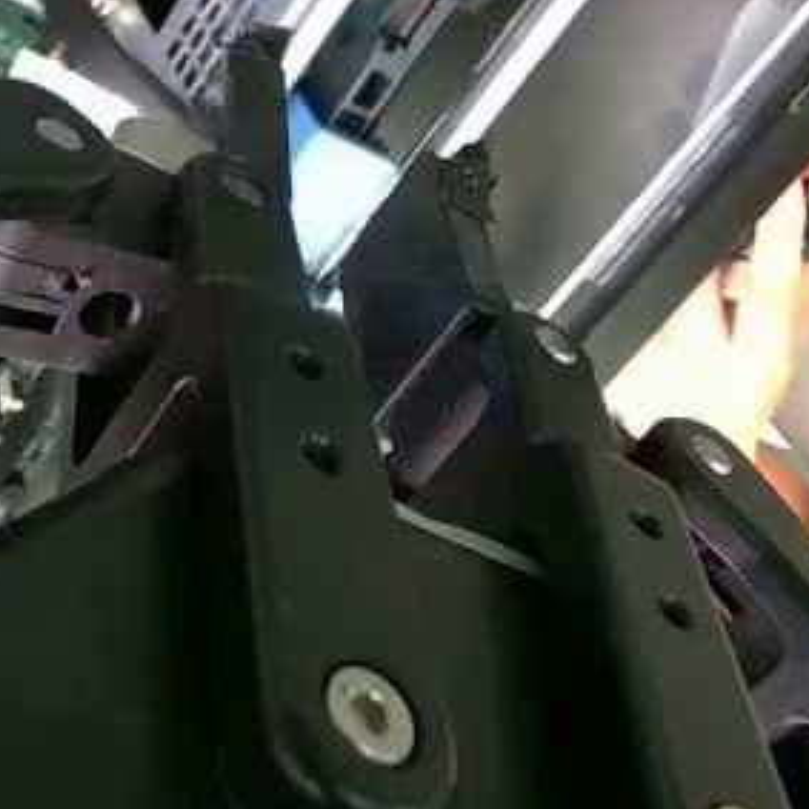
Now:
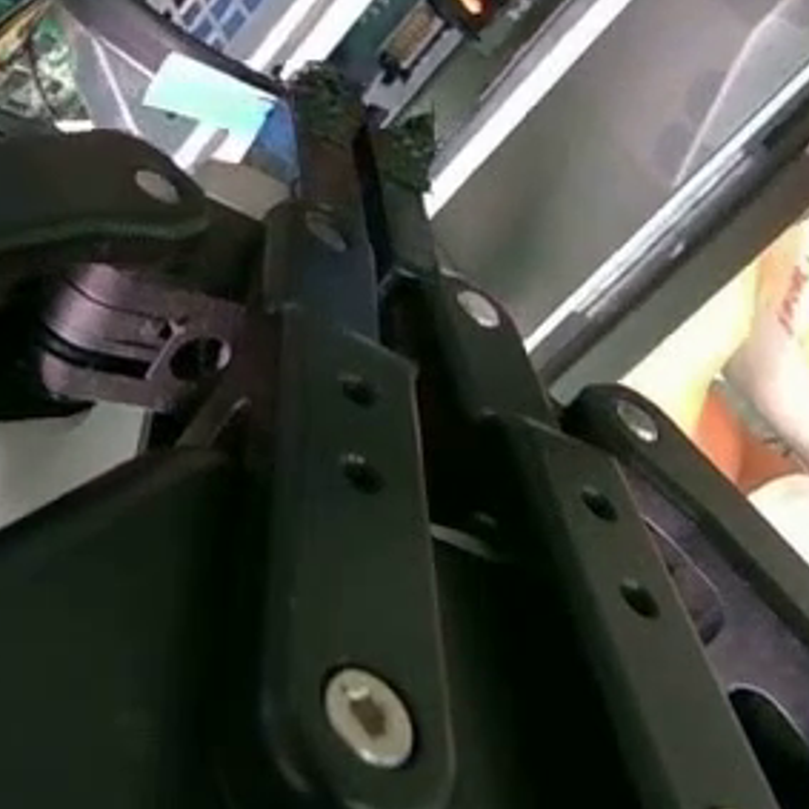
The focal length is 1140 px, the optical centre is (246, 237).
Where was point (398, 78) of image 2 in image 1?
[399, 46]
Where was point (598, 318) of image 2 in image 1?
[609, 286]
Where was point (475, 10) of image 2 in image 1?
out of view
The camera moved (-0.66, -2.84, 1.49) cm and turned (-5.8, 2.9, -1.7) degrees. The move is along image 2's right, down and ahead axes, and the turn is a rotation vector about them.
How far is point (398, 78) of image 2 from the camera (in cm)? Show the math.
Same point in image 1: (399, 46)
Lens distortion: small
Without the rotation = (399, 46) rotated by (5.8, -2.9, 1.7) degrees = (351, -70)
Disparity in y = -70 - 78 = -148 px
Pixels from centre = -70 - 237 = -307 px
Depth = (focal length · move down - pixels from centre · move ahead) / disparity = (1140 · (-2.84) - (-307) · 1.49) / (-148) = (-3237.6 - (-457.43)) / (-148) = -2780.17 / (-148) = 18.8 cm
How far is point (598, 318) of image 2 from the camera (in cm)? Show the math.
Same point in image 1: (609, 286)
Lens distortion: small
Without the rotation = (609, 286) rotated by (5.8, -2.9, 1.7) degrees = (547, 180)
Disparity in y = 180 - 318 = -138 px
Pixels from centre = 180 - 237 = -57 px
Depth = (focal length · move down - pixels from centre · move ahead) / disparity = (1140 · (-2.84) - (-57) · 1.49) / (-138) = (-3237.6 - (-84.93)) / (-138) = -3152.67 / (-138) = 22.8 cm
